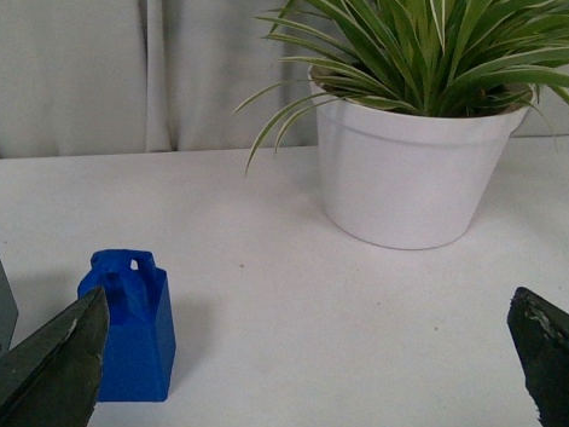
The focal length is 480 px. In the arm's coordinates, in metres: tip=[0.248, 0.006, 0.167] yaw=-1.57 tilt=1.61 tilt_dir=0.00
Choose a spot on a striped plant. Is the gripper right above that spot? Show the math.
Striped plant: at (416, 39)
Going straight down, the gripper lands: below the picture
Offset right in the picture ≈ 0.113 m
Offset up in the picture ≈ 0.301 m
Picture right, in the arm's axes = (cos(yaw), sin(yaw)) = (cos(-1.57), sin(-1.57)) = (0.001, -1.000)
Picture up, in the arm's axes = (-sin(yaw), cos(yaw)) = (1.000, 0.001)
Move = offset right × picture right + offset up × picture up = 0.113 × (0.001, -1.000) + 0.301 × (1.000, 0.001) = (0.301, -0.113) m
New position = tip + move = (0.248, 0.006) + (0.301, -0.113) = (0.549, -0.107) m
Length of the move = √(0.301² + (-0.113)²) = 0.322 m
Lined up (within 0.02 m)? 0.322 ≥ 0.02, so no
